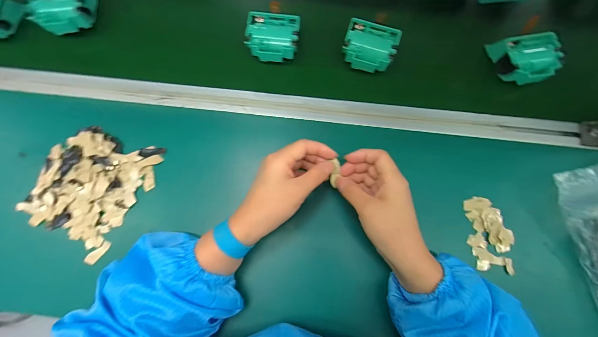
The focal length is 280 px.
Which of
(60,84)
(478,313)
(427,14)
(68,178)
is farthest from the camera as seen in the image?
(427,14)

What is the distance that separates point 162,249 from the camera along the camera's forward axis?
302 mm

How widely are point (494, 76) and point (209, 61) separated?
0.505m

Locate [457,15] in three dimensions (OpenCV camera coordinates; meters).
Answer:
(0.252, -0.242, 0.441)

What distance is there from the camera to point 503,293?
0.295m

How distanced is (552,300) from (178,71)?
28.94 inches

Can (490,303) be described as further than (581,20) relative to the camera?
No

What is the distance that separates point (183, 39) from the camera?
1.732 ft

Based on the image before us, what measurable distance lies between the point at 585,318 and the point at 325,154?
1.315ft

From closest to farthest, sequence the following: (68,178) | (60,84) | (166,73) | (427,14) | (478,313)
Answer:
(478,313) < (68,178) < (60,84) < (427,14) < (166,73)

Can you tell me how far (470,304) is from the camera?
0.282 meters

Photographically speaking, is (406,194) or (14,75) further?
(14,75)

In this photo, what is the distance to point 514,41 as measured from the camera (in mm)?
401

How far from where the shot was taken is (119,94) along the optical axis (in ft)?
1.375

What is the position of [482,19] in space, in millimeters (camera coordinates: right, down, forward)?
(285, -230, 430)

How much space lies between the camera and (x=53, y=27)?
0.415 m

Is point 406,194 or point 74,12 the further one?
point 74,12

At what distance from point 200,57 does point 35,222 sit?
0.378m

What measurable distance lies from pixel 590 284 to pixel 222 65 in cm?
67.3

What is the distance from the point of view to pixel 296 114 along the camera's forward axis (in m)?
0.415

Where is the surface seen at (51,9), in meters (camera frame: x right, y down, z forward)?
(-0.370, -0.237, 0.415)

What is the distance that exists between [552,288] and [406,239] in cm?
29.5

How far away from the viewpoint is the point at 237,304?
1.057 ft
